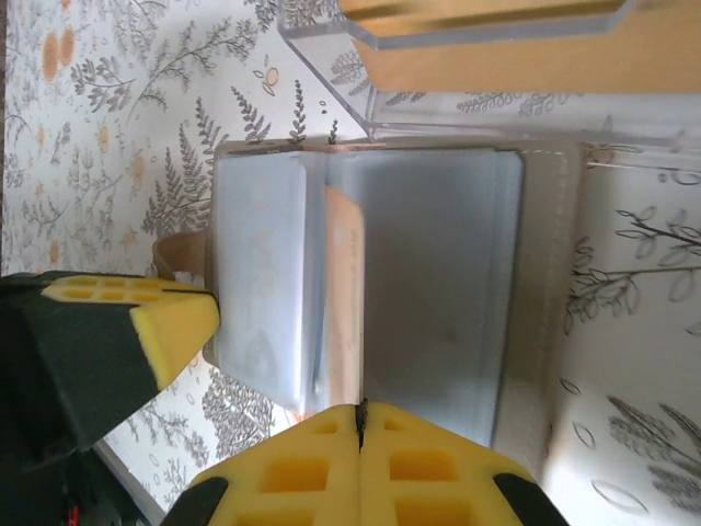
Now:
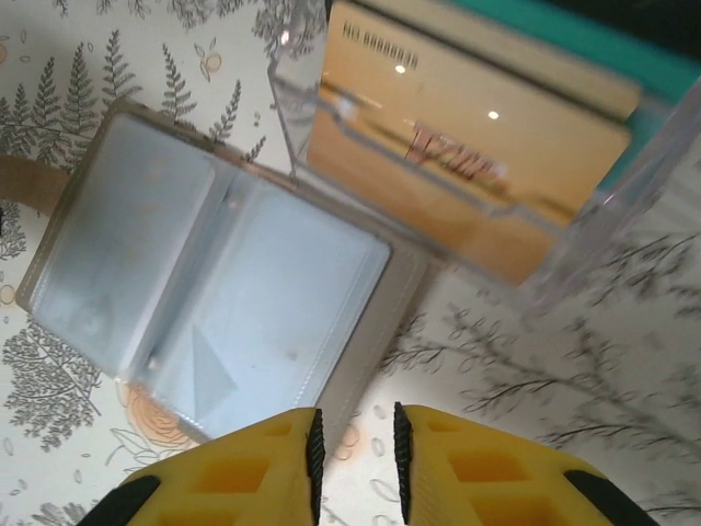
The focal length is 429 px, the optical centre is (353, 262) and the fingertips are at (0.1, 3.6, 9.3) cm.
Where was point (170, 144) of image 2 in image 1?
[261, 162]
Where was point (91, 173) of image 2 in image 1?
[217, 226]
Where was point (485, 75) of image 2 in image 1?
out of view
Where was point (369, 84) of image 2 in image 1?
out of view
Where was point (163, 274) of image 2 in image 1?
[298, 291]
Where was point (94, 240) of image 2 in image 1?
[237, 283]
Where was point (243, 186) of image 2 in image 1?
[337, 168]
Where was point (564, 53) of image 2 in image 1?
out of view
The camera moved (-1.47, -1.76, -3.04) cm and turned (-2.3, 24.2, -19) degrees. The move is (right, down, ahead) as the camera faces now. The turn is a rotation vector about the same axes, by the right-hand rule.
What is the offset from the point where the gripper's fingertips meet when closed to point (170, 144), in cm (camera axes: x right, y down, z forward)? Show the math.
In image 1: (261, 162)
Lens distortion: small
Corrected for the turn = (261, 162) rotated by (2.3, -24.2, 19) degrees = (93, 59)
Disparity in y = 59 - 144 = -85 px
Pixels from centre = 59 - 262 = -203 px
Depth = (focal length * move down - pixels from centre * move ahead) / disparity = (429 * (-1.76) - (-203) * (-3.04)) / (-85) = (-755.04 - 617.12) / (-85) = -1372.16 / (-85) = 16.1 cm
Right of the camera = (x - centre x) * depth / focal length = (170 - 353) * 16.1 / 429 = -6.9 cm
Down from the camera = (y - centre y) * depth / focal length = (144 - 262) * 16.1 / 429 = -4.4 cm
Offset = (right, down, depth) - fingertips = (-6.9, -4.4, 16.1) - (0.1, 3.6, 9.3) = (-7.0, -8.0, 6.8) cm
Between the fingers? no
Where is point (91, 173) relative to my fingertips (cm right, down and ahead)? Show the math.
In image 1: (217, 226)
Lens distortion: small
Corrected for the turn = (217, 226) rotated by (2.3, -24.2, 19) degrees = (3, 107)
Disparity in x = 3 - 91 = -88 px
Pixels from centre = 3 - 353 = -350 px
Depth = (focal length * move right - pixels from centre * move ahead) / disparity = (429 * (-1.47) - (-350) * (-3.04)) / (-88) = (-630.63 - 1064) / (-88) = -1694.63 / (-88) = 19.3 cm
Right of the camera ≈ -12.0 cm
Down from the camera ≈ -4.0 cm
Offset = (right, down, depth) - fingertips = (-12.0, -4.0, 19.3) - (0.1, 3.6, 9.3) = (-12.1, -7.6, 10.0) cm
Between the fingers? no
